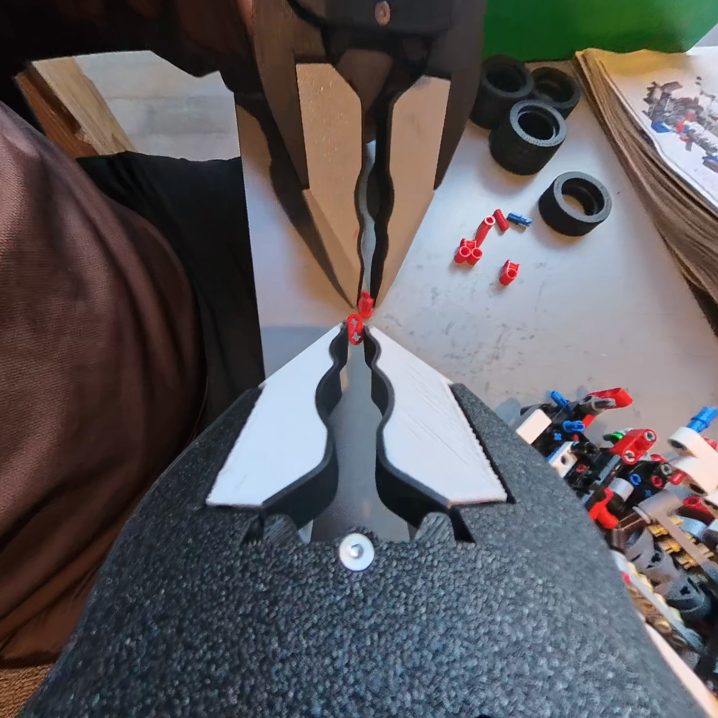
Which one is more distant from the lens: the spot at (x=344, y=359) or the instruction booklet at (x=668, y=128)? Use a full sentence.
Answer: Comparing how far the spot at (x=344, y=359) and the instruction booklet at (x=668, y=128) are from the camera, the farther is the instruction booklet at (x=668, y=128).
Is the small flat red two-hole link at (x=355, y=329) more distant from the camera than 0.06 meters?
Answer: Yes.
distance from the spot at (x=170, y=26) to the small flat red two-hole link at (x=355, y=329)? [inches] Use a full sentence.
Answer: The real-world distance between the spot at (x=170, y=26) and the small flat red two-hole link at (x=355, y=329) is approximately 8.7 inches.
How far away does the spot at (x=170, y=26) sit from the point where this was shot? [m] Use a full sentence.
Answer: The spot at (x=170, y=26) has a depth from the camera of 0.183 meters.
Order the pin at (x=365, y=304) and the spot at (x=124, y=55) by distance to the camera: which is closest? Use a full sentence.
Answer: Of the spot at (x=124, y=55) and the pin at (x=365, y=304), the one nearer the lens is the pin at (x=365, y=304).
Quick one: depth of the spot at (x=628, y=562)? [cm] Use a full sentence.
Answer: The spot at (x=628, y=562) has a depth from the camera of 12.7 centimeters.
